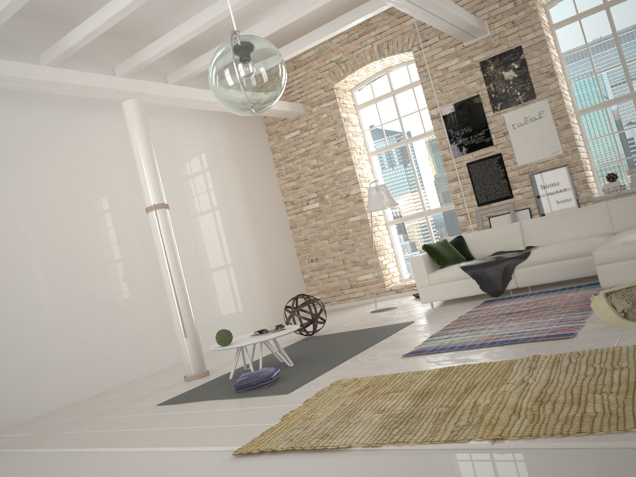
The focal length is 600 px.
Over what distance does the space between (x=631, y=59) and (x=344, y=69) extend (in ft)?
13.3

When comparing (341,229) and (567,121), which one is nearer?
(567,121)

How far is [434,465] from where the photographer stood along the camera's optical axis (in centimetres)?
260

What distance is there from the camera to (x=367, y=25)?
996cm

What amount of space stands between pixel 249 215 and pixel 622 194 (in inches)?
210

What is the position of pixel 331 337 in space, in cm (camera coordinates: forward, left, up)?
(700, -15, -114)

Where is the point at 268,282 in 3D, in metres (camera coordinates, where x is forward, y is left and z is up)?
(10.14, 0.85, -0.74)

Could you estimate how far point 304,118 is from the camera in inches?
422

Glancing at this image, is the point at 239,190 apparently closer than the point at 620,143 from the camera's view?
No

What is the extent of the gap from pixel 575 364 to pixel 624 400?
775 mm

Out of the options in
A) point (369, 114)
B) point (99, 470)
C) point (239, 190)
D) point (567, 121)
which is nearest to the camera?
point (99, 470)

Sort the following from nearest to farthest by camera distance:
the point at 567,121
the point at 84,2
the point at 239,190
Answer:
the point at 84,2, the point at 567,121, the point at 239,190

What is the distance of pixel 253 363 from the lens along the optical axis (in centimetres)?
639

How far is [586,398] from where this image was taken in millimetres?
3011

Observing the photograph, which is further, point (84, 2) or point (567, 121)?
point (567, 121)

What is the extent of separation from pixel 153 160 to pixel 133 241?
1.85 m

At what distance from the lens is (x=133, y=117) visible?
248 inches

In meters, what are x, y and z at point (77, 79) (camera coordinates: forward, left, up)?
(6.45, 2.71, 1.80)

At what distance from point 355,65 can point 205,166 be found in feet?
9.94

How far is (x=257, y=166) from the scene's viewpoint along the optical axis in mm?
10674

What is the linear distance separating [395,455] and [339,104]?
826 cm

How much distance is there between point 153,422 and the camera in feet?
14.9

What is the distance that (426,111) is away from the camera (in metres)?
10.3
